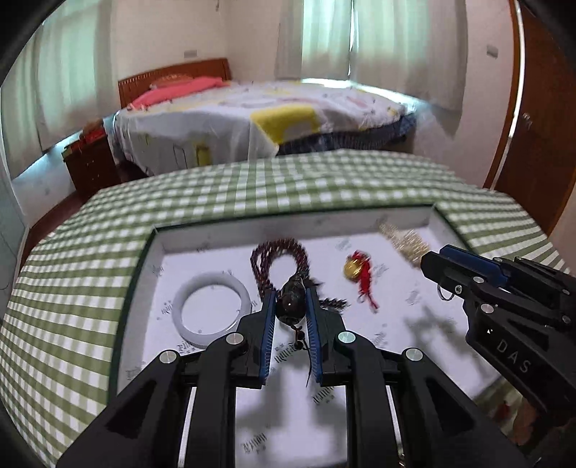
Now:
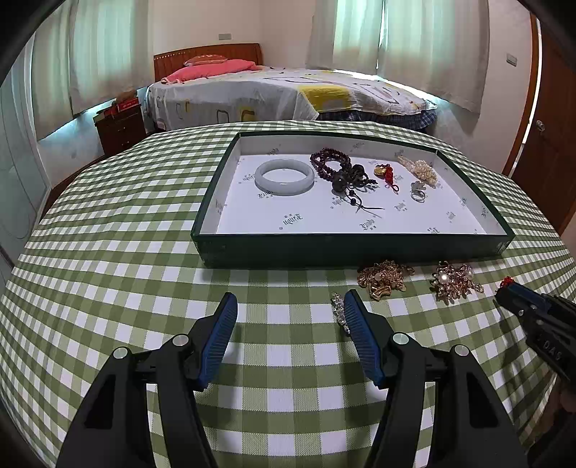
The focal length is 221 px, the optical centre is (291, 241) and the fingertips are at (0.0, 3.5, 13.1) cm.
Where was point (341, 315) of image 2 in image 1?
out of view
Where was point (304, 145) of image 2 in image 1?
[243, 232]
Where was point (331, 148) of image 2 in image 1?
[277, 239]
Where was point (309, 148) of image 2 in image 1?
[251, 235]
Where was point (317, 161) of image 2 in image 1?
[257, 266]
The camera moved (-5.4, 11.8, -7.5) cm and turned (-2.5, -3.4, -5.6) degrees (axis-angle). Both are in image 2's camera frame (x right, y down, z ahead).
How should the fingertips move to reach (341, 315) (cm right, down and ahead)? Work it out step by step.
Match in image 1: out of view, so can't triangulate
Depth by eye ≈ 13.8 cm
Right of the camera ≈ 3.3 cm
Down from the camera ≈ 4.9 cm
From the fingertips = (right, down, depth) − fingertips = (3.3, 4.9, 13.8) − (0.0, 3.5, 13.1) = (3.3, 1.4, 0.7) cm
Would the fingertips close on that exact spot? maybe
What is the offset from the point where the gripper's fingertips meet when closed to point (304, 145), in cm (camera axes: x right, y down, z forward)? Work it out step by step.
Match in image 1: (243, 232)
Lens distortion: too large to triangulate
Depth by eye ≈ 29.6 cm
Right of the camera ≈ 1.9 cm
Down from the camera ≈ -13.7 cm
From the fingertips = (right, down, depth) − fingertips = (1.9, -13.7, 29.6) − (0.0, 3.5, 13.1) = (1.9, -17.2, 16.5) cm
Would the fingertips close on that exact spot? no
